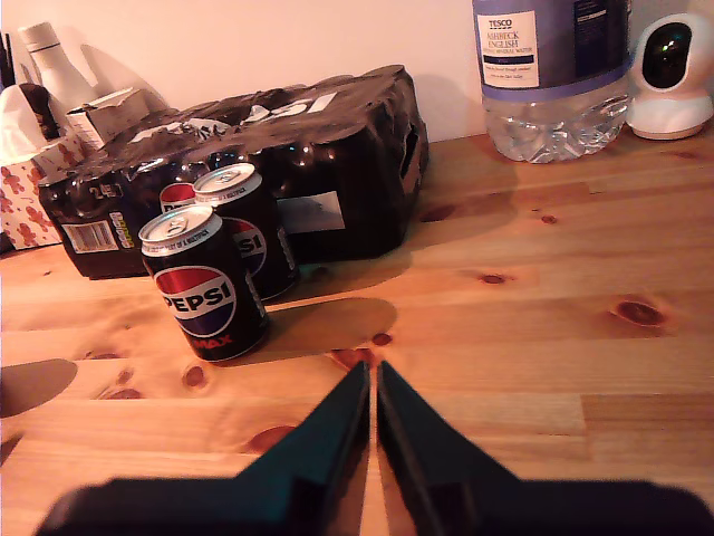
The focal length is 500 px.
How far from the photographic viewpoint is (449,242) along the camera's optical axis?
0.474m

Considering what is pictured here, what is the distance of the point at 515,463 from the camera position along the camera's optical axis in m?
0.271

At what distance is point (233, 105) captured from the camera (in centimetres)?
64.2

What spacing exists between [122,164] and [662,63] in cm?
55.7

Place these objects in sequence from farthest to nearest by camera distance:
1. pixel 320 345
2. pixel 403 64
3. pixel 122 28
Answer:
pixel 122 28 → pixel 403 64 → pixel 320 345

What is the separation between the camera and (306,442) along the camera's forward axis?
0.289 feet

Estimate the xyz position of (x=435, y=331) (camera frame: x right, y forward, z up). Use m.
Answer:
(0.053, 0.375, -0.045)

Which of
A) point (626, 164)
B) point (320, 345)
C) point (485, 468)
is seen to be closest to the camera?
point (485, 468)

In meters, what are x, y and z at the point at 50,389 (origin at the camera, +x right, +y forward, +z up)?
(-0.267, 0.432, -0.101)

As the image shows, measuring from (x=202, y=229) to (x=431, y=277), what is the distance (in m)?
0.192

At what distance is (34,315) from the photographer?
1.814 ft

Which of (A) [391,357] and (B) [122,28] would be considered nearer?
(A) [391,357]

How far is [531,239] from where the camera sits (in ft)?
1.467

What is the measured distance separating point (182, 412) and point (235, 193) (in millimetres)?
173

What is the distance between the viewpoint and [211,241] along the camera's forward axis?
1.170 feet

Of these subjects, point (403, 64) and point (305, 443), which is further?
point (403, 64)

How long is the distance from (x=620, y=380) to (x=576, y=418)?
0.132 ft

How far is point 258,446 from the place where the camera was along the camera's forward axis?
0.324 metres

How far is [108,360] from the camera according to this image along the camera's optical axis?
1.466 feet

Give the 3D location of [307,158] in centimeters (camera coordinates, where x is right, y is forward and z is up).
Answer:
(-5.0, 44.4, 9.9)

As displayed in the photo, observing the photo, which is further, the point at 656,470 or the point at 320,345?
the point at 320,345

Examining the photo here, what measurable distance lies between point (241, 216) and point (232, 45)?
38.3 centimetres

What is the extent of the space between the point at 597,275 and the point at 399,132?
24.1cm
